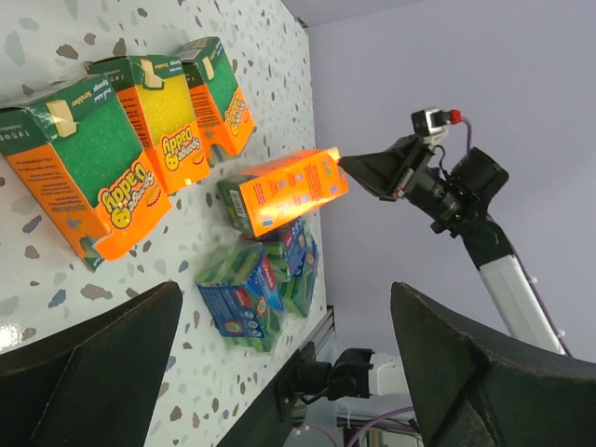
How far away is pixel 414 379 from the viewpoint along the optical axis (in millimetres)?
116

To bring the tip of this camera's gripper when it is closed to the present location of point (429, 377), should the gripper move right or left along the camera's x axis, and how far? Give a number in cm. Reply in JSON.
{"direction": "right", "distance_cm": 4.4}

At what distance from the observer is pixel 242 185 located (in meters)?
0.438

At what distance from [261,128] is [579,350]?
2.747 feet

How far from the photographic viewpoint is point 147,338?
11.4 centimetres

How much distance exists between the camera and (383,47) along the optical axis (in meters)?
0.876

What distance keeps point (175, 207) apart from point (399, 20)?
755mm

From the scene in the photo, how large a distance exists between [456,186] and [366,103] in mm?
443

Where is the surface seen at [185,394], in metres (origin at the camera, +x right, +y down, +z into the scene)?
(-0.131, 0.186, 0.399)

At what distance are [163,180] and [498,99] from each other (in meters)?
0.783

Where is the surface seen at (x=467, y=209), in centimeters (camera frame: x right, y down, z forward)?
(24.2, -2.4, 53.7)

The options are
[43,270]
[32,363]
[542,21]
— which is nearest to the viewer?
[32,363]

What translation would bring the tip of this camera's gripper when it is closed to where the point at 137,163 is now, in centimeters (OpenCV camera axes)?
(-12.1, -7.3, 13.3)

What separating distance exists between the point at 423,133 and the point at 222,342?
0.411 m

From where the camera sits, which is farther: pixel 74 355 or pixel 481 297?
pixel 481 297

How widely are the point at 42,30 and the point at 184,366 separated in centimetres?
33.4

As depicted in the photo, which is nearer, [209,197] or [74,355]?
[74,355]

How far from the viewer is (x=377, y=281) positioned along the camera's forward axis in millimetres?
933

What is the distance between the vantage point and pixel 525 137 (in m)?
0.796

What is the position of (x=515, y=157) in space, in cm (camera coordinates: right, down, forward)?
(47.3, -15.4, 80.6)

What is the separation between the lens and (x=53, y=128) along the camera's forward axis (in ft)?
0.720

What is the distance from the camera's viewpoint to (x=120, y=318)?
0.099 meters

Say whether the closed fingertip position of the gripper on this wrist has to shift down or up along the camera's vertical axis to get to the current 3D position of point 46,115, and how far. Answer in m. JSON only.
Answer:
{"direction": "up", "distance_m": 0.091}

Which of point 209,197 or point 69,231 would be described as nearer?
point 69,231

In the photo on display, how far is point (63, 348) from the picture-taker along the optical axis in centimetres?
7.9

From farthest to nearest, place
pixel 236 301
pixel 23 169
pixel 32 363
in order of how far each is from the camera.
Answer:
pixel 236 301 → pixel 23 169 → pixel 32 363

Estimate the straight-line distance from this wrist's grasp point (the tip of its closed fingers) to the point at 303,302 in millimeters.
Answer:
454
